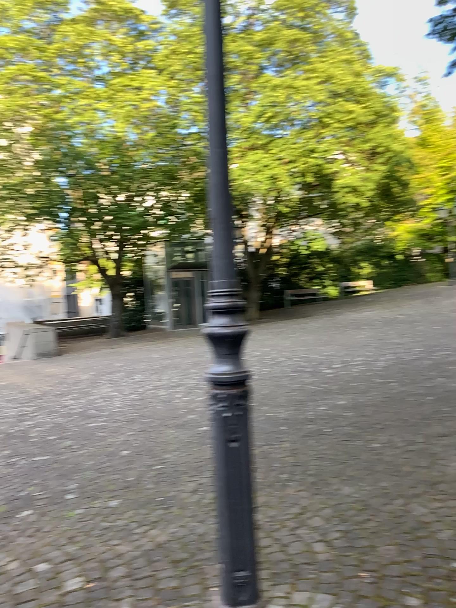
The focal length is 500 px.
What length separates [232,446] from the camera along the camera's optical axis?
4422 mm

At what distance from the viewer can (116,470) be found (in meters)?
4.00

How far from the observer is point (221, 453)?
4234mm

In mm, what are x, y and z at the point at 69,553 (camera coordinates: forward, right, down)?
(2820, -883, 1431)

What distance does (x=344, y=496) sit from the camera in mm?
3125

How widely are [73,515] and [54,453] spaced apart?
134 centimetres

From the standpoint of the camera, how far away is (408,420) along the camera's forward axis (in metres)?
4.37

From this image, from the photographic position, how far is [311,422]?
4645 mm

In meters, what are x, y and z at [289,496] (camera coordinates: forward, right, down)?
(3.20, 0.40, 1.26)

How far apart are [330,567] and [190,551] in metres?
0.73

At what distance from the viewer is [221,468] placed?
387 cm

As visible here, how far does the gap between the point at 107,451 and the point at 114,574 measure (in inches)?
78.4

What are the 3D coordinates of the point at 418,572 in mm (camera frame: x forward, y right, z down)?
(2250, 852, 1226)

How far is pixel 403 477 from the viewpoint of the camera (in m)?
3.30

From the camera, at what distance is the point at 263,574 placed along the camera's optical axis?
2330 mm
